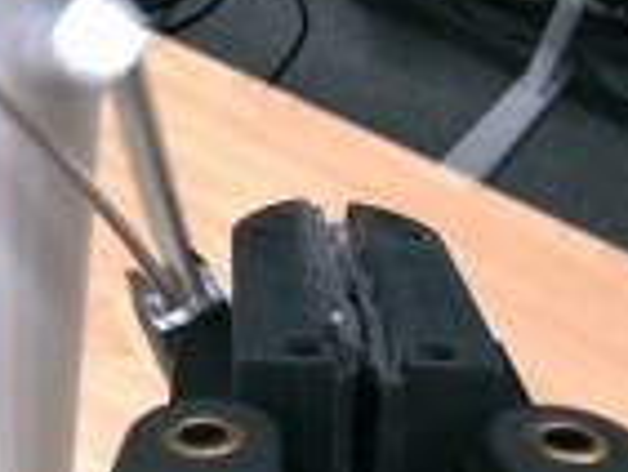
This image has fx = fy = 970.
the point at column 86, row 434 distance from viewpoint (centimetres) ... 30.2
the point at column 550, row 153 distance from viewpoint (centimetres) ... 162.0
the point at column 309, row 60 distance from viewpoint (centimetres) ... 167.7
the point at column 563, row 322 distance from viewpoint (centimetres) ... 38.5
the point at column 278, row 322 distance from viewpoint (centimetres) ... 8.6
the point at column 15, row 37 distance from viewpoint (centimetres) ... 12.2
